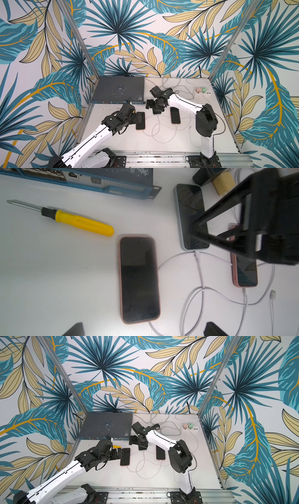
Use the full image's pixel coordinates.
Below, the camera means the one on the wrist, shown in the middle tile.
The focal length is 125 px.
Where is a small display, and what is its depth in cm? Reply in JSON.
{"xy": [95, 180], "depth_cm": 21.5}
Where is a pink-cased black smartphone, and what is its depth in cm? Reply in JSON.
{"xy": [139, 278], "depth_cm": 23.6}
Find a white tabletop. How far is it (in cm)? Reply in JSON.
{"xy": [42, 280], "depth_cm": 19.6}
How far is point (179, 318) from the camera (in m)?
0.261
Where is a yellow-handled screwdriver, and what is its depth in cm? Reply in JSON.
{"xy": [81, 222], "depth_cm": 21.0}
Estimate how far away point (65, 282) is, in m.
0.205
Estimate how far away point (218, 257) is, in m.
0.309
